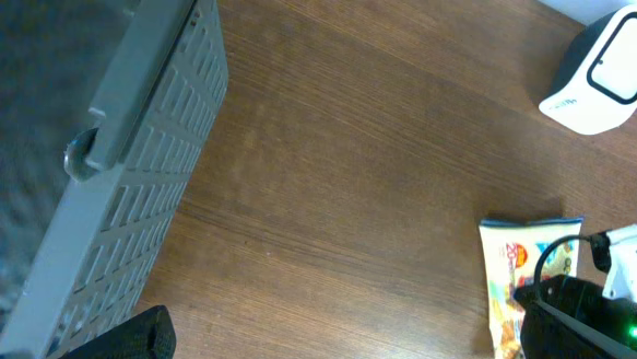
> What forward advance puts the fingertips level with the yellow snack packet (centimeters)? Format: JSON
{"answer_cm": 31.2}
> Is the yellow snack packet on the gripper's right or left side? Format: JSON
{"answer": "right"}
